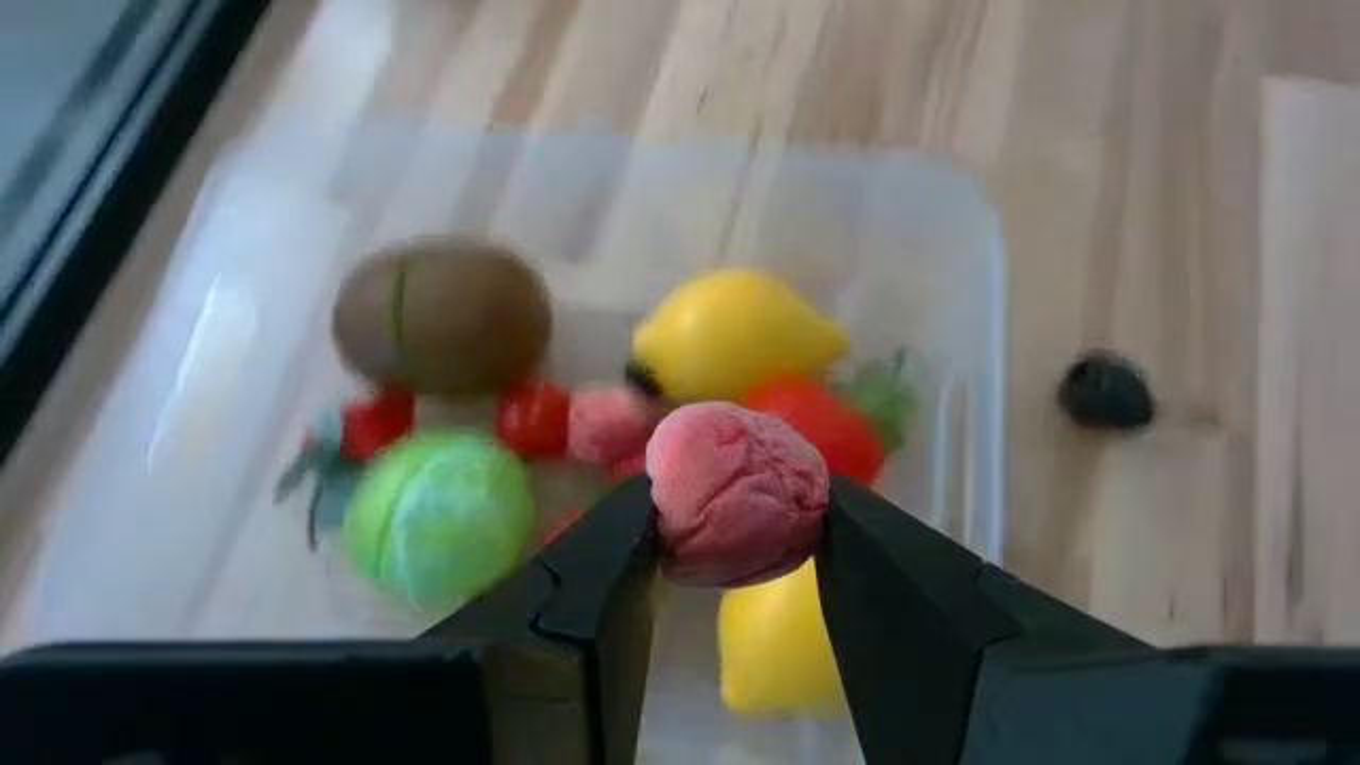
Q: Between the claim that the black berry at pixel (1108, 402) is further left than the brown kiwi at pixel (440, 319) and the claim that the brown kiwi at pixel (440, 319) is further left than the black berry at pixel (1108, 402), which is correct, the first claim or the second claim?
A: The second claim.
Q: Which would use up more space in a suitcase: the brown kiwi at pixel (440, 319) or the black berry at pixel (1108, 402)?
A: The brown kiwi.
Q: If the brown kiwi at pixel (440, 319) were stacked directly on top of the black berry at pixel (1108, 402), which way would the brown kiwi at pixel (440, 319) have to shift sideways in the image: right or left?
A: Right.
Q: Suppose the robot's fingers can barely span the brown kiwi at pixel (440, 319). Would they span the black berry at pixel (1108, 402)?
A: Yes.
